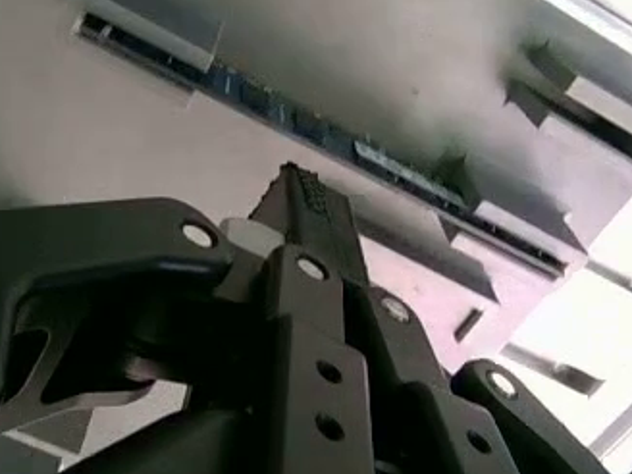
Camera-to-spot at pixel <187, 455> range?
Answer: 3.2 inches.
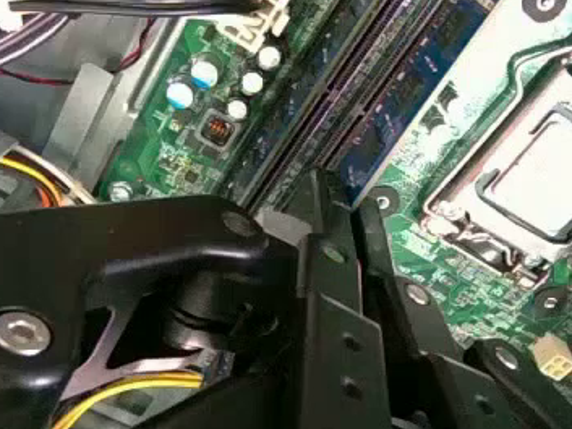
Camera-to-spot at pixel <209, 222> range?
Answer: 4.5 inches.
